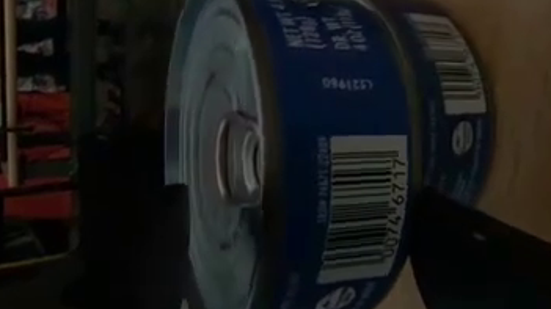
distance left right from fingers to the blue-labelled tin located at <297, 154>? Left: 0.004 m
